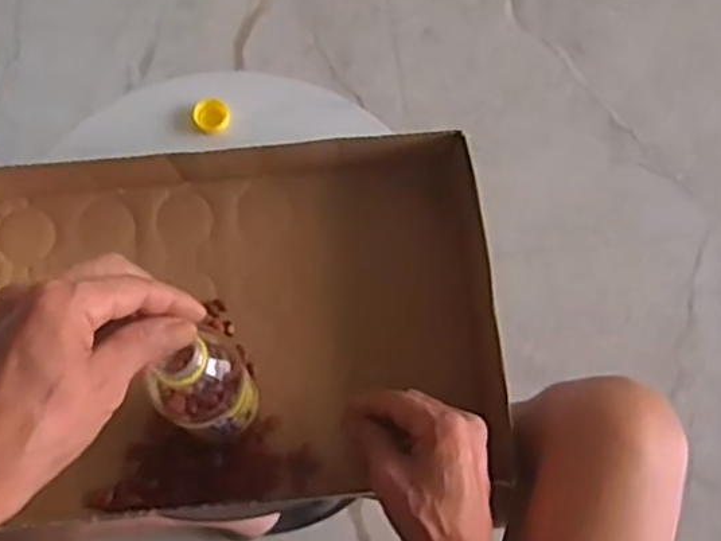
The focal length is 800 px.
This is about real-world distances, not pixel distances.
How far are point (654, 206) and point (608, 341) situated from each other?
217 mm

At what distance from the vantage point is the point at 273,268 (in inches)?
26.73

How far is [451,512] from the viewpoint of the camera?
1.638 ft

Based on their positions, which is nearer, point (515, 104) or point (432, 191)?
point (432, 191)

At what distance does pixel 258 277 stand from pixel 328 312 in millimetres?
67

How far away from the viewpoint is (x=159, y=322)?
415 millimetres

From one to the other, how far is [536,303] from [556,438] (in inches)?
22.96

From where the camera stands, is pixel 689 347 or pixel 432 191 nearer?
pixel 432 191

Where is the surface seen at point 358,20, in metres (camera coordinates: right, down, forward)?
(-0.003, -0.403, 1.291)

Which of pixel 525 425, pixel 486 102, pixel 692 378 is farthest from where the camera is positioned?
pixel 486 102

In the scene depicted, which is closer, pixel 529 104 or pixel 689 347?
pixel 689 347

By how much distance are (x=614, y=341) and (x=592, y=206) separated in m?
0.199

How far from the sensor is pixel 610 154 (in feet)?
3.933

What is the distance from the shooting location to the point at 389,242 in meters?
0.657

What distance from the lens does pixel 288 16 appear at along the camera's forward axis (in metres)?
1.295

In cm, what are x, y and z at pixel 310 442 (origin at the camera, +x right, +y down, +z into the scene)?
(-4.0, 13.5, 63.6)

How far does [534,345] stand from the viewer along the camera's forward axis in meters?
1.121

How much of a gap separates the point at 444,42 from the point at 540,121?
0.197 meters

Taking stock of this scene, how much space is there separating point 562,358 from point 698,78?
0.530 m

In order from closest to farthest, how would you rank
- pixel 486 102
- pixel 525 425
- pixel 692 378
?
pixel 525 425 < pixel 692 378 < pixel 486 102

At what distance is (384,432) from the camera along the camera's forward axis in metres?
0.545

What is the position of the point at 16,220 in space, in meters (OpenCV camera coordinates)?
(-0.290, -0.043, 0.680)

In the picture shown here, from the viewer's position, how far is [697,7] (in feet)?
4.378
